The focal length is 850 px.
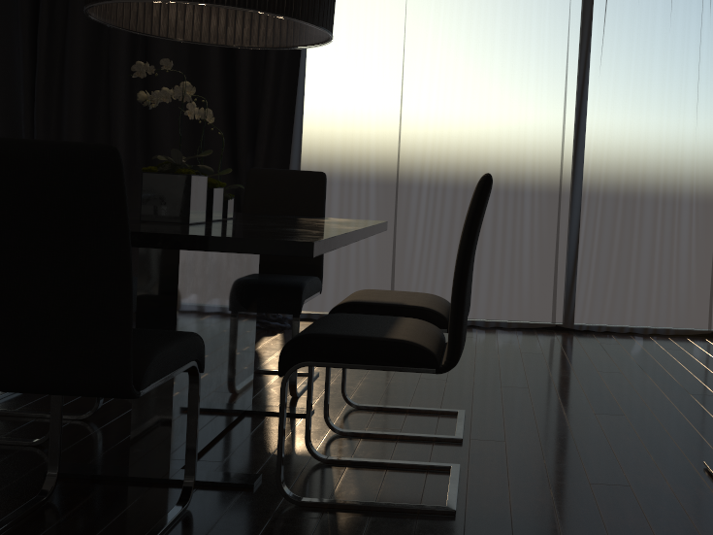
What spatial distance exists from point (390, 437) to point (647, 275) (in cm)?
312

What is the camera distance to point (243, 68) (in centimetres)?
544

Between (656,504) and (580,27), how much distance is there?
3.81 meters

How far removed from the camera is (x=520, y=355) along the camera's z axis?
4788 mm

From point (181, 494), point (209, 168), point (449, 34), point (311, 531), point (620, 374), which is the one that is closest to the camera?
point (311, 531)

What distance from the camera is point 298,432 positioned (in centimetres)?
321

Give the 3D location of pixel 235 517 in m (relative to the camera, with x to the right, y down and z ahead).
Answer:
(-0.32, 0.67, 2.41)

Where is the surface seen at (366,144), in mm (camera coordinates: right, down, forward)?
(65, -808, 5614)

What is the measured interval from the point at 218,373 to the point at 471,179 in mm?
2995

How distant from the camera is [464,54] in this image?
217 inches

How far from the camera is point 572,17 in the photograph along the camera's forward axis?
5.49m

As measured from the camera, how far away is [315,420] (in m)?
3.36

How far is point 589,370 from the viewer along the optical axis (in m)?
4.45

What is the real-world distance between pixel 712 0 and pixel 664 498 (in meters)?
4.10

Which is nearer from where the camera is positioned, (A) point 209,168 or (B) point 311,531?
(B) point 311,531

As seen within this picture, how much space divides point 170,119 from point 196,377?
11.0ft

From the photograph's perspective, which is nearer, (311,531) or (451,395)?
(311,531)

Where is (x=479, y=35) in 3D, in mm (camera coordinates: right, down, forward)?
(813, -1543, 5557)

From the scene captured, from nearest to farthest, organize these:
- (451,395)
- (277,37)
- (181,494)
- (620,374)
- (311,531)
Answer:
1. (311,531)
2. (181,494)
3. (277,37)
4. (451,395)
5. (620,374)

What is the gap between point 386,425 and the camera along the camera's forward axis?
3317 mm

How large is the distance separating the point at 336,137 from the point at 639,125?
2.04 meters

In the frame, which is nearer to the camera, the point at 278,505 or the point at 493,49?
the point at 278,505

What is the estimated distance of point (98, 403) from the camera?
130 inches
